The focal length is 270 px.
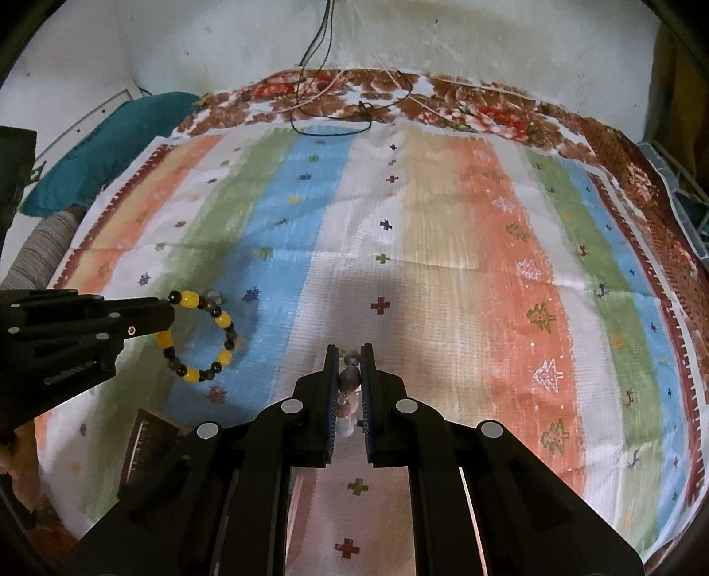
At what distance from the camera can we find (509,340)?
0.799 ft

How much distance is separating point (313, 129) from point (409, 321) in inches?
19.45

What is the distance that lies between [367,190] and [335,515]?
1.296 feet

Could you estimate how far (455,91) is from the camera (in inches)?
22.68

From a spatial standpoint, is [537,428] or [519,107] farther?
[519,107]

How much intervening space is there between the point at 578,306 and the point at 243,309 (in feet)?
1.34

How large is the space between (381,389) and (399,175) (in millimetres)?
386

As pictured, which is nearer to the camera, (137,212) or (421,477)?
(421,477)

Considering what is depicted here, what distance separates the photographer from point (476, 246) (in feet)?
1.03

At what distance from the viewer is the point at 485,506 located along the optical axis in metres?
0.05

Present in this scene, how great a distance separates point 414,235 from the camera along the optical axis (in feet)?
1.07

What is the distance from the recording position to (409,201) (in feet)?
1.19

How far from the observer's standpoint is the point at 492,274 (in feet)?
0.95

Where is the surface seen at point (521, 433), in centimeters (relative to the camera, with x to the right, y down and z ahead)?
(15.3, 13.1, 18.9)

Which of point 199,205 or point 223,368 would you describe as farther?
point 199,205

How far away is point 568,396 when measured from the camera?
0.662ft

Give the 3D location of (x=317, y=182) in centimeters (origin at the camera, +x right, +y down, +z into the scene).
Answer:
(-5.8, -16.9, 40.4)

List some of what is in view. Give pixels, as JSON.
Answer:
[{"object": "pale grey bead bracelet", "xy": [348, 377]}, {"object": "dark box", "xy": [146, 443]}, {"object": "teal cushion", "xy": [111, 146]}]
